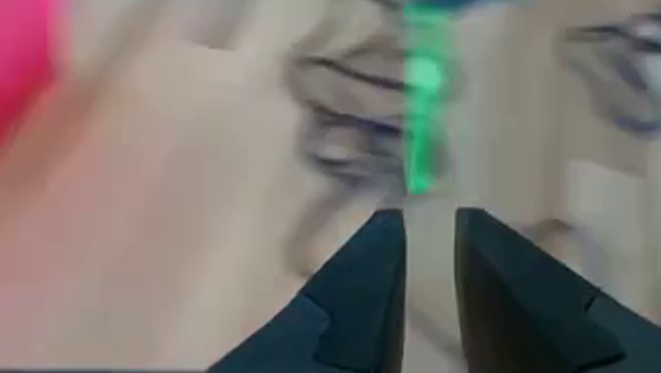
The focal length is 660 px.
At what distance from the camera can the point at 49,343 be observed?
23.3 centimetres

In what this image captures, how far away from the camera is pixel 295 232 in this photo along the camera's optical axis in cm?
27.0

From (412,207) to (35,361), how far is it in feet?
0.50

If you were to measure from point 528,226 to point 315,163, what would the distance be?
97 millimetres

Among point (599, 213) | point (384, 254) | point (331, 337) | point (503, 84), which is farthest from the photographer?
point (503, 84)

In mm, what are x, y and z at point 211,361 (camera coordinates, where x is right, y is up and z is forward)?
(-40, -60, 234)

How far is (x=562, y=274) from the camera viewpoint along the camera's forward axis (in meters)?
0.08

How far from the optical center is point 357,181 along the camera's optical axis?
29.0cm

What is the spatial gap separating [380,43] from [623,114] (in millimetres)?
135

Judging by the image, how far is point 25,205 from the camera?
0.874 feet

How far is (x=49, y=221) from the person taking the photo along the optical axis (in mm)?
263

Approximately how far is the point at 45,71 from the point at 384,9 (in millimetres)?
181

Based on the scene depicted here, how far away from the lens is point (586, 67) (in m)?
0.36

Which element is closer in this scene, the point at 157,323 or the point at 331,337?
the point at 331,337

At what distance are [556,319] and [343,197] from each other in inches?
8.52

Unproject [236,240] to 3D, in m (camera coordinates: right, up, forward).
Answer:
(-0.037, -0.021, 0.266)

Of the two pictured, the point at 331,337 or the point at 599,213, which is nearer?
the point at 331,337

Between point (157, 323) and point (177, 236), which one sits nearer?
point (157, 323)

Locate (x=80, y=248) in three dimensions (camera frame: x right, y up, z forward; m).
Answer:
(-0.094, -0.023, 0.257)

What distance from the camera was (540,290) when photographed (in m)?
0.07

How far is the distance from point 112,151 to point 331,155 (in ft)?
0.31

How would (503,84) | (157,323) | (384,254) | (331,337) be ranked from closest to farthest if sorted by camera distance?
1. (331,337)
2. (384,254)
3. (157,323)
4. (503,84)

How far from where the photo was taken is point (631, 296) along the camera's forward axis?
0.868 feet
